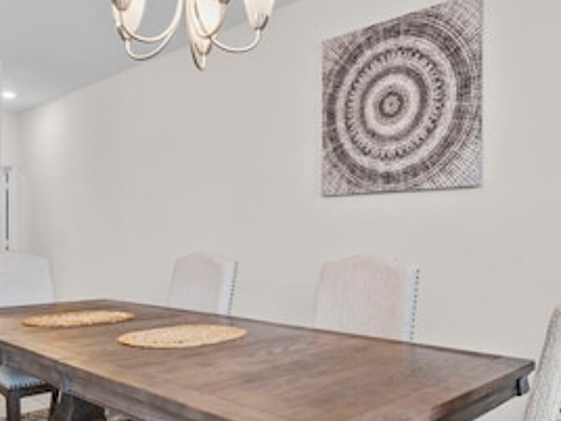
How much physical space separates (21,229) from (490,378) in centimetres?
637

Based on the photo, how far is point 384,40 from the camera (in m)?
3.36

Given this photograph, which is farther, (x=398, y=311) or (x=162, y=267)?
(x=162, y=267)

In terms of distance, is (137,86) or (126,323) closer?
(126,323)

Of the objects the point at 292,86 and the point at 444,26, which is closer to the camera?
the point at 444,26

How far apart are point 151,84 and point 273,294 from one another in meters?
2.26

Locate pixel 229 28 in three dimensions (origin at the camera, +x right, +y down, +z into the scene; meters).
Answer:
(-0.40, -1.32, 4.32)

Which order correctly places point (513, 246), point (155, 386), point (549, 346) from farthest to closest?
1. point (513, 246)
2. point (155, 386)
3. point (549, 346)

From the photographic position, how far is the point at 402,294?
7.02 ft

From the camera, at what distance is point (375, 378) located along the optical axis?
52.8 inches

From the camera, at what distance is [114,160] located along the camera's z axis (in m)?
5.27

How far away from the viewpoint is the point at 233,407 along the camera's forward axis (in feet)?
3.48

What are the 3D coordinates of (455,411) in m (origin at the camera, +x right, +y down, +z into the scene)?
(0.36, 0.43, 1.16)

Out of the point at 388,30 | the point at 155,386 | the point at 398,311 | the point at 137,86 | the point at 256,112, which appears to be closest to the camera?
the point at 155,386

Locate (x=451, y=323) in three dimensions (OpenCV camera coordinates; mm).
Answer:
(897, 615, 2985)

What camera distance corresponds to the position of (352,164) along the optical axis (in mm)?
3434

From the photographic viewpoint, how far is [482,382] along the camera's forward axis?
131 cm

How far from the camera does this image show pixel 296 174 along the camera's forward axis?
3749mm

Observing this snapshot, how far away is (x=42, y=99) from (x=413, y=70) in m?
4.43

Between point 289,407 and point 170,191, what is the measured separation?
3729mm

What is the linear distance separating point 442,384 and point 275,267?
8.41 ft

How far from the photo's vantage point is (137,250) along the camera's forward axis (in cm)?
496

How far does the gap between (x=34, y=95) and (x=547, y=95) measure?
199 inches
